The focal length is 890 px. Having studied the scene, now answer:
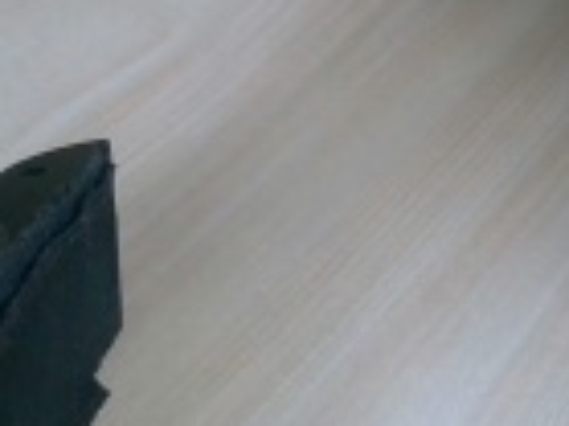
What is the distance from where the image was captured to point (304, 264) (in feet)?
0.73

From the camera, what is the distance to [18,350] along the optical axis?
0.08 meters

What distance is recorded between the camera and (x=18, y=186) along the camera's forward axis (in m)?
0.09

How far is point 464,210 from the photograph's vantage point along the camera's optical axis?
24.6 cm

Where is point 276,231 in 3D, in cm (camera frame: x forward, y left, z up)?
(22.4, 0.2, -0.4)

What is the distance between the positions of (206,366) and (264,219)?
0.04m

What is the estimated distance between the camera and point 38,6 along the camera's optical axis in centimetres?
22.1

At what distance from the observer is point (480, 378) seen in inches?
9.04

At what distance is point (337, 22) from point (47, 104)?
86 mm

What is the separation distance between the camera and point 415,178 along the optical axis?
9.60 inches

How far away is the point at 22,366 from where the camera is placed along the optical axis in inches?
3.14

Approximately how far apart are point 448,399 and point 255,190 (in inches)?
2.80

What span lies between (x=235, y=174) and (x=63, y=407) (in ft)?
0.45

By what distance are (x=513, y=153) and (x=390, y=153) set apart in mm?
42

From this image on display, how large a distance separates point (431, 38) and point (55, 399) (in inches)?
7.86

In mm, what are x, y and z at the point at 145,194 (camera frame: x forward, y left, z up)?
(215, 33, 5)

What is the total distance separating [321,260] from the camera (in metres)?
0.23

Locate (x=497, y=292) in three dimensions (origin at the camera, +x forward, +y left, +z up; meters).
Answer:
(0.240, -0.058, -0.021)
